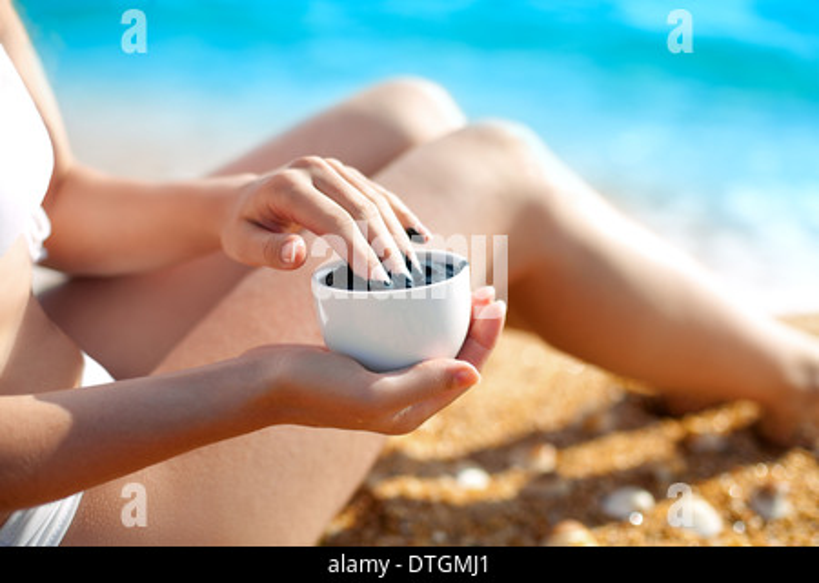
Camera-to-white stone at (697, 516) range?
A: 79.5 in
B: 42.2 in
B

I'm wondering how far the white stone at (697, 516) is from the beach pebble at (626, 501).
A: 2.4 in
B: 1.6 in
A

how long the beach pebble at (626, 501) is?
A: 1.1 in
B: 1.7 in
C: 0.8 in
B

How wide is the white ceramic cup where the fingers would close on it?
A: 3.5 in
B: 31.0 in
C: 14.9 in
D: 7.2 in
A

